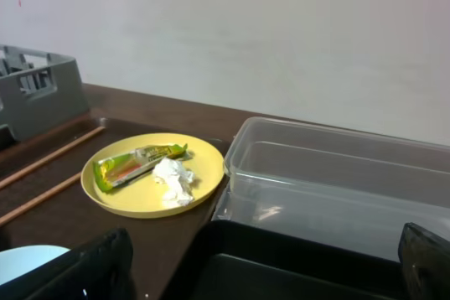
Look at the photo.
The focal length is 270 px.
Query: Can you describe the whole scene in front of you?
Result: On a dark brown table against a pale wall, a yellow plate holds a green and clear wrapper and a crumpled white piece that looks like tissue. To its left are two wooden sticks and a grey plastic basket, with part of a pale round dish at the lower left. A clear plastic container and a black tray are on the right, and your dark gripper fingers show at the bottom edges.
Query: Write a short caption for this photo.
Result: A yellow plate holding a wrapper and crumpled white tissue sits beside plastic containers.
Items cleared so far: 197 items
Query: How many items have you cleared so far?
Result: 197 items
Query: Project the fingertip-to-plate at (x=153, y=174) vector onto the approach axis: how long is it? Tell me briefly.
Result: 0.234 metres along the approach axis.
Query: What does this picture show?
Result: It shows a dark brown tabletop with a yellow plate of litter, two wooden sticks, a grey basket, a clear plastic container and a black tray.
